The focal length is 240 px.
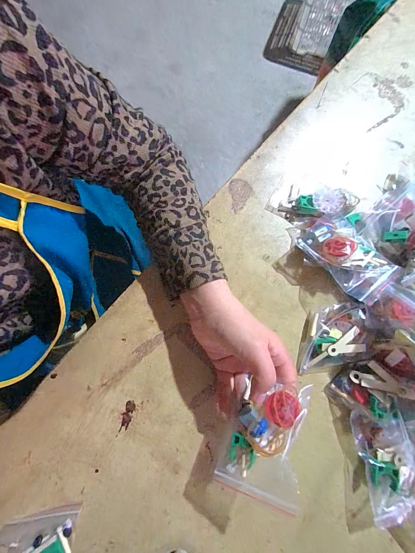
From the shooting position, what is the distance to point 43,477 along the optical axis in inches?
11.28

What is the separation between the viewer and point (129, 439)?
0.294 metres

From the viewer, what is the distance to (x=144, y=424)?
29.8cm

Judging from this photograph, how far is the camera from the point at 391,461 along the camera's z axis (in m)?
0.273

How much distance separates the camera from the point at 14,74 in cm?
15.9

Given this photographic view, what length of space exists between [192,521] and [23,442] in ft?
0.723

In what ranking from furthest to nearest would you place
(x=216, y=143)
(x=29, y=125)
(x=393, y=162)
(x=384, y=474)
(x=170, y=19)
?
(x=170, y=19)
(x=216, y=143)
(x=393, y=162)
(x=384, y=474)
(x=29, y=125)

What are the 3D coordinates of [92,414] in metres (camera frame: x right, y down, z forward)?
(-0.141, 0.170, 0.300)

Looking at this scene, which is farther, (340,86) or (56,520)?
(340,86)

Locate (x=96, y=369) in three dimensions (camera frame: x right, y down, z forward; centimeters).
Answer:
(-14.2, 11.9, 31.1)

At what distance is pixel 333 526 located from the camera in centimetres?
28.2

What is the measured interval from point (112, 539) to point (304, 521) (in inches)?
8.64

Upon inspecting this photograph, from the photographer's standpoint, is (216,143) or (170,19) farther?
(170,19)

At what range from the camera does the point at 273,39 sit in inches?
51.36

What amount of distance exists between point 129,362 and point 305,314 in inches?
9.41

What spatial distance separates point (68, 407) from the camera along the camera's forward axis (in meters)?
0.301

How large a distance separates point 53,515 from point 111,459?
79 mm

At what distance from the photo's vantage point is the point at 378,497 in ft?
0.867

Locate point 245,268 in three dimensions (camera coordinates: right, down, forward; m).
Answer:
(0.052, -0.011, 0.337)

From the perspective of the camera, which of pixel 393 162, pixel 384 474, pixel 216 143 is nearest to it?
pixel 384 474

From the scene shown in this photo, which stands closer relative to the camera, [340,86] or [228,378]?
[228,378]

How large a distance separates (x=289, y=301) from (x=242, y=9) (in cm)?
174.8

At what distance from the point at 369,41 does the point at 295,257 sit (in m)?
0.405
